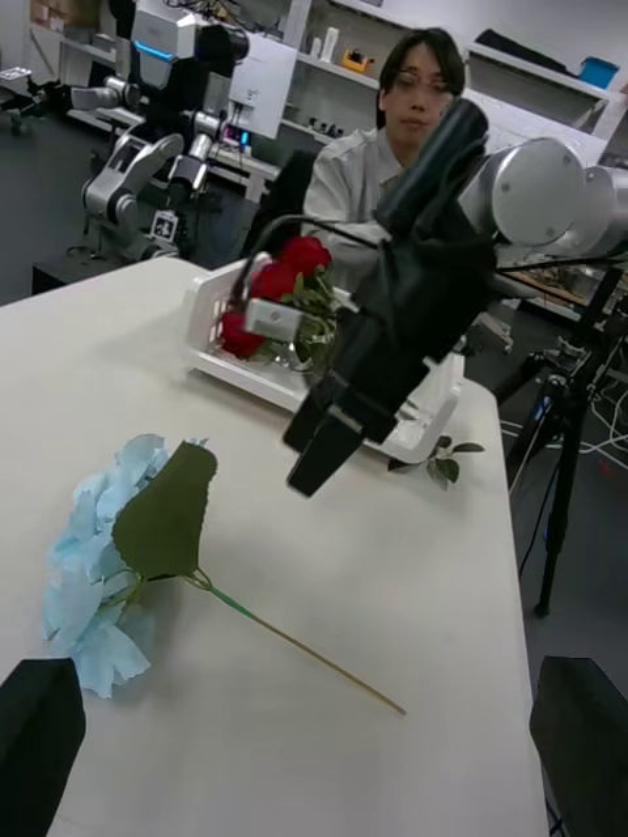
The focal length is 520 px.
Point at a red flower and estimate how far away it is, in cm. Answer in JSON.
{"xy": [234, 335], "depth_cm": 73.6}
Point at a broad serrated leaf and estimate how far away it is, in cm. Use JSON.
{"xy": [164, 527], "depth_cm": 31.6}
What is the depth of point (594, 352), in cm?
100.1
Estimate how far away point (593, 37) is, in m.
4.38
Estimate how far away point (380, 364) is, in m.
0.34
